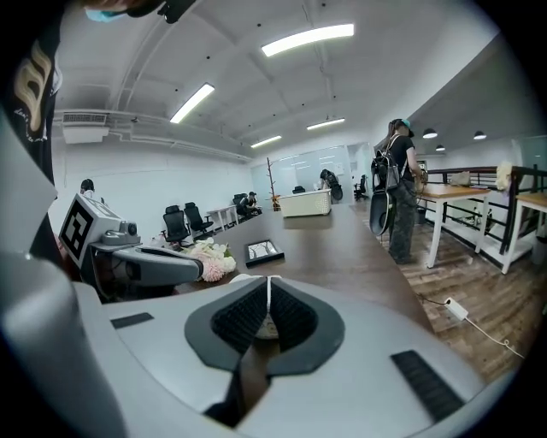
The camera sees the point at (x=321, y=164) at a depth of 4513 millimetres.
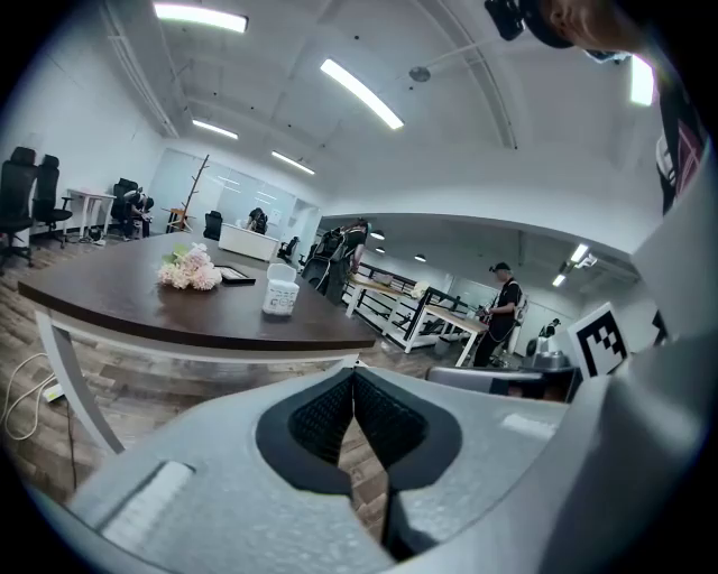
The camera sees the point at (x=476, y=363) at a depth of 2321 millimetres.
